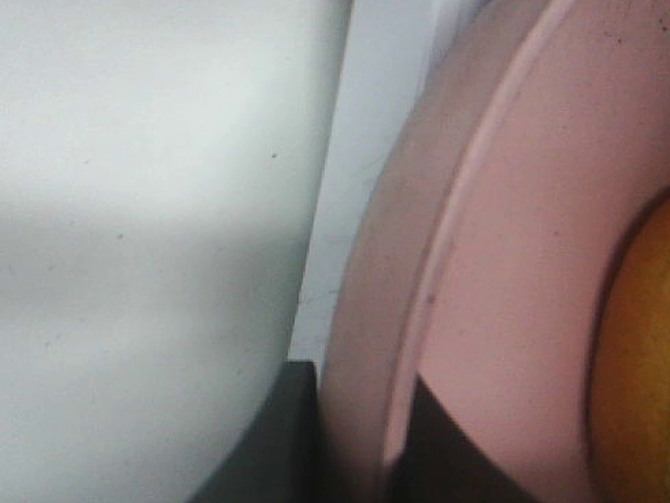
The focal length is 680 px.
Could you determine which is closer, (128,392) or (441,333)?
(441,333)

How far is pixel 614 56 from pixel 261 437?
97 millimetres

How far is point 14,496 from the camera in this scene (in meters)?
0.15

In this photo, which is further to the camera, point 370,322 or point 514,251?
point 514,251

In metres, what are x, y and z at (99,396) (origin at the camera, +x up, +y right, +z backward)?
(-0.034, -0.055, -0.161)

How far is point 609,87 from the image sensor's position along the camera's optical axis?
13.4 centimetres

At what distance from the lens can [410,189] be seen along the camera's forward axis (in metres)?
0.09

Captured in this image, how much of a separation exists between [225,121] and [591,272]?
0.300 feet

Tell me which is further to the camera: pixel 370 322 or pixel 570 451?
pixel 570 451

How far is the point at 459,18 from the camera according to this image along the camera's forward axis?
14.3 cm

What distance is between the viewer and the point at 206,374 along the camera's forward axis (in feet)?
0.58

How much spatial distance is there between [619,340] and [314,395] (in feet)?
0.26

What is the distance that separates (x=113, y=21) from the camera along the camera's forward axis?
0.15 m

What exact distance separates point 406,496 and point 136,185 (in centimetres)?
10.1

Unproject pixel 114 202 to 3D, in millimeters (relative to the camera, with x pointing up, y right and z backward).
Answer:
(11, -50, -154)

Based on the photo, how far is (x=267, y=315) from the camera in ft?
0.61

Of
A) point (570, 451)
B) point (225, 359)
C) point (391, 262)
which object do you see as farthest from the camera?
point (225, 359)

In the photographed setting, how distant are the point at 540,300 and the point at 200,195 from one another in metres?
0.08

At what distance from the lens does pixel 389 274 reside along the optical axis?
8.5 centimetres

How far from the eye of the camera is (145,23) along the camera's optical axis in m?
0.15

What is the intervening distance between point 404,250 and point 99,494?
118 millimetres

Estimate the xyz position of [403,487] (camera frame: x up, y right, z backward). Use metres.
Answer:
(-0.029, 0.009, -0.087)

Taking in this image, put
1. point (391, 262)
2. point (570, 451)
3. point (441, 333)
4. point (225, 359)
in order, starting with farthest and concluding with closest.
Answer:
point (225, 359) → point (570, 451) → point (441, 333) → point (391, 262)
